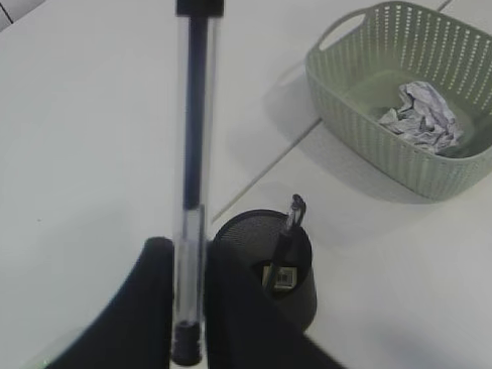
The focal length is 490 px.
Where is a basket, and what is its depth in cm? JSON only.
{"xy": [403, 42], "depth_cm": 58.8}
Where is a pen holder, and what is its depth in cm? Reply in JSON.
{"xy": [251, 232], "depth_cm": 45.0}
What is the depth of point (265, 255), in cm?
48.4
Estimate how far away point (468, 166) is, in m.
0.432
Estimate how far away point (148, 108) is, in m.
0.682
